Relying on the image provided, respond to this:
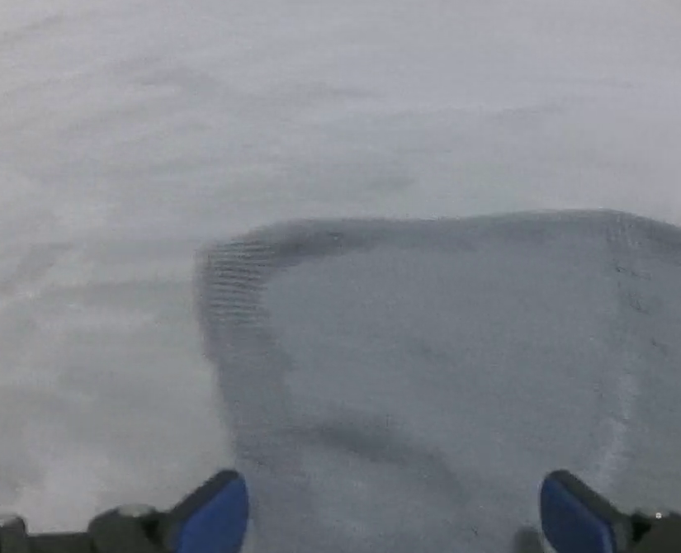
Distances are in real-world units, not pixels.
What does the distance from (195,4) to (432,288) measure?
0.955ft

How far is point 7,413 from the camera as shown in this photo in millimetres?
163

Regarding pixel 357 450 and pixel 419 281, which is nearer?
pixel 357 450

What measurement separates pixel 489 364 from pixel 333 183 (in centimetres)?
10.9

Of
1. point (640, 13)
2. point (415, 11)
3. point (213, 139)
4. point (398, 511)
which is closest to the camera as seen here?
point (398, 511)

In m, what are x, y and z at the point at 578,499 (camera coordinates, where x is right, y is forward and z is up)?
(0.047, 0.109, -0.044)

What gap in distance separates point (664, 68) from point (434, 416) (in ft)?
1.760

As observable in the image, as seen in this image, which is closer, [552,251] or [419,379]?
[419,379]

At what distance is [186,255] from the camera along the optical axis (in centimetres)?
22.3

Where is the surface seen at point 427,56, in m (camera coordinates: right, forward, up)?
(0.057, 0.401, 0.152)

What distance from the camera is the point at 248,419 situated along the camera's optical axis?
0.177 m

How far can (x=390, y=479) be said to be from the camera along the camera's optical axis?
0.554ft

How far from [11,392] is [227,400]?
0.226 feet

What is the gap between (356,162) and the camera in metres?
0.287

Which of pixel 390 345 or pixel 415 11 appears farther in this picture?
pixel 415 11

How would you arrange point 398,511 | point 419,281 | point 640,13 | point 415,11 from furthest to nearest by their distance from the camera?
point 640,13, point 415,11, point 419,281, point 398,511

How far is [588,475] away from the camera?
182mm

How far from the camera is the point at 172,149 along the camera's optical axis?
0.877 feet

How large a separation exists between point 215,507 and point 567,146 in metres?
0.314

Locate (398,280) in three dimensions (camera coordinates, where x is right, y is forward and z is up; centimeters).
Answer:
(2.2, 23.4, -0.1)

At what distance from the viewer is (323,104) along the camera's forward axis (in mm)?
322

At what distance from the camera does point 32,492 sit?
0.484 feet

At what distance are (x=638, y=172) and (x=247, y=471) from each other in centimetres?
30.7
